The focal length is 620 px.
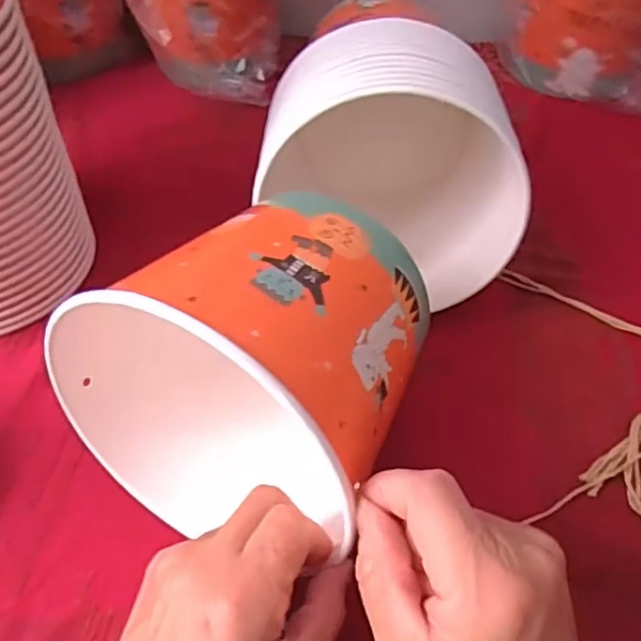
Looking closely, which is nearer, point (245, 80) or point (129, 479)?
point (129, 479)

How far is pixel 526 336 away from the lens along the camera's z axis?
436 mm

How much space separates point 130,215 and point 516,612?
447 mm

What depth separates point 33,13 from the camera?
0.58 m

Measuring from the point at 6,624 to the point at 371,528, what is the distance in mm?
202

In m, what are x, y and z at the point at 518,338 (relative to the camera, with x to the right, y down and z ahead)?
(0.138, 0.013, 0.434)

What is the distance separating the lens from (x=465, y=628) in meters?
0.20

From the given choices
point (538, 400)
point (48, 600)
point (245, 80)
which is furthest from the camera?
point (245, 80)

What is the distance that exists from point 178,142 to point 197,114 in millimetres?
61

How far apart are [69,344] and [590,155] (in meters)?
0.50

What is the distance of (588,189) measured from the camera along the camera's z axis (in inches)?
21.83

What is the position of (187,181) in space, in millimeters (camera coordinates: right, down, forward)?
(-126, -133, 593)

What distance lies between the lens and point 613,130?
62.4 centimetres

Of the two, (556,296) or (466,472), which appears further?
(556,296)

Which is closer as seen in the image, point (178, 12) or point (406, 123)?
point (406, 123)

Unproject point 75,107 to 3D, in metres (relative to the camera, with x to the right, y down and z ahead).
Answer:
(-0.231, -0.201, 0.587)

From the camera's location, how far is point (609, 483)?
36.6 cm

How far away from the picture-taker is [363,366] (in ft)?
0.89

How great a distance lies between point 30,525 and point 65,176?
24.8 cm

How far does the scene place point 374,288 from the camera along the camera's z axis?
0.968 feet

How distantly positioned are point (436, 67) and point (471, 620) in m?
0.31

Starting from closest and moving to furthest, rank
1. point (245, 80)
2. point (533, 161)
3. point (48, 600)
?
point (48, 600) → point (533, 161) → point (245, 80)

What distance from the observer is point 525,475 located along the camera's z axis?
0.37 metres
